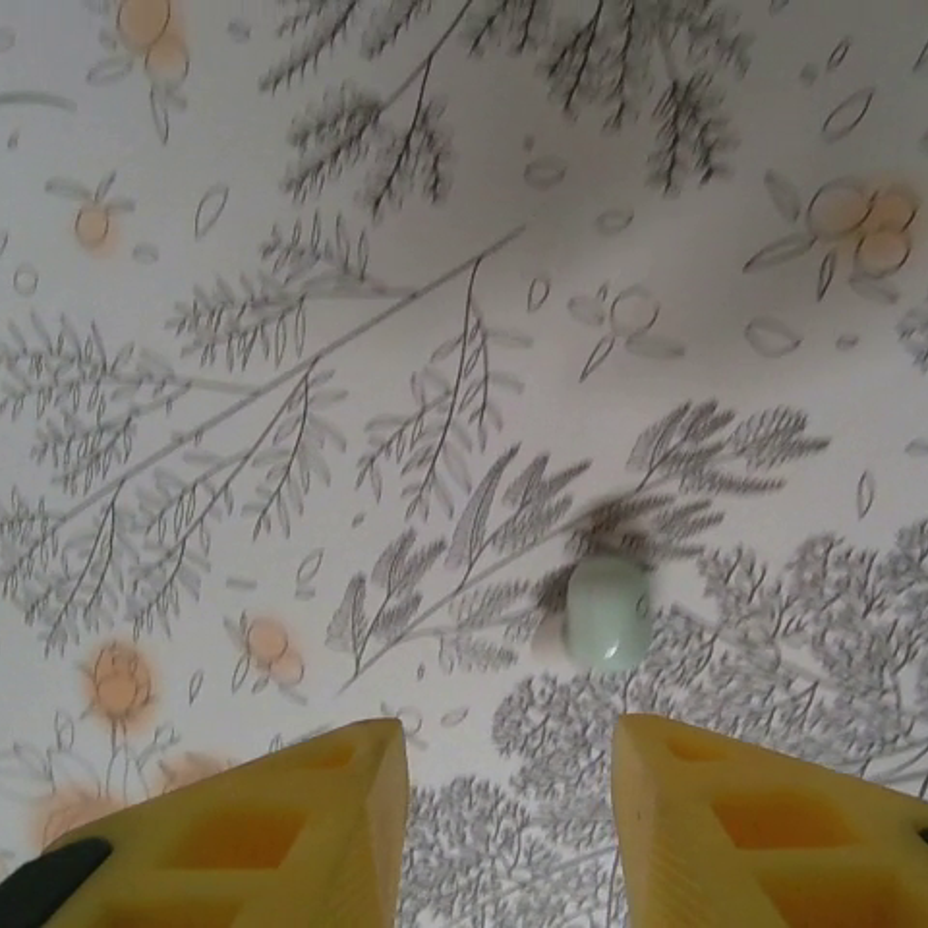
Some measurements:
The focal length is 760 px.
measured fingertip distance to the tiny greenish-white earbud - 5 centimeters
